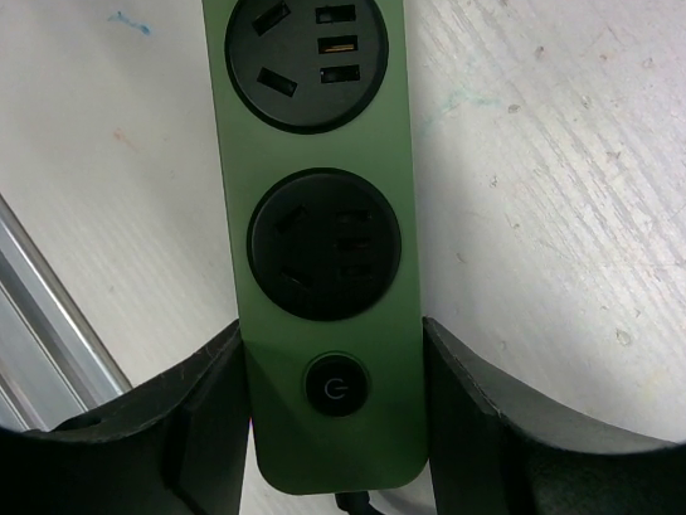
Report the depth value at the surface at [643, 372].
13.7 centimetres

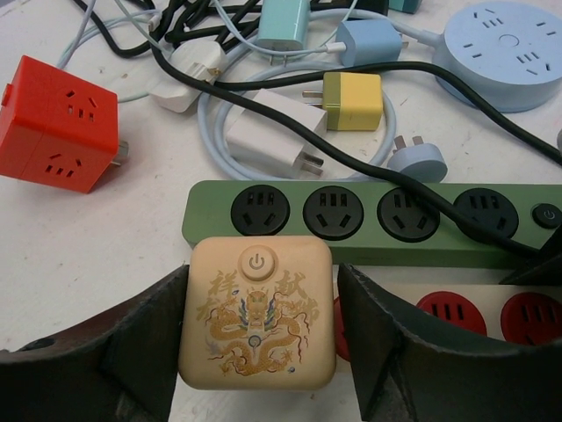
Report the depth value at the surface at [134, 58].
32.5 centimetres

